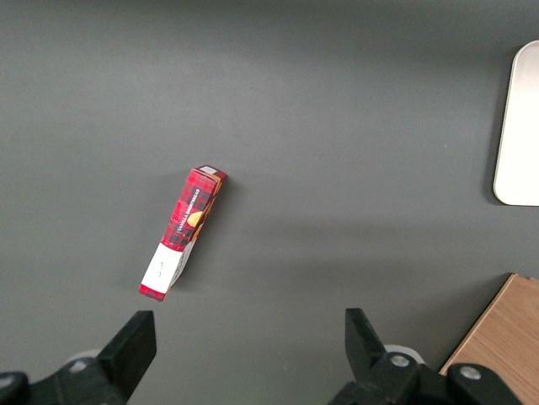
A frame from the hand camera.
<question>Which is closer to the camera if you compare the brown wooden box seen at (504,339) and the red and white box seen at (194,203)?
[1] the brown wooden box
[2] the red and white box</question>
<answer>[2]</answer>
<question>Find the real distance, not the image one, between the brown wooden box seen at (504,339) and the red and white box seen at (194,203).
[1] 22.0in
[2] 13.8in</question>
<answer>[1]</answer>
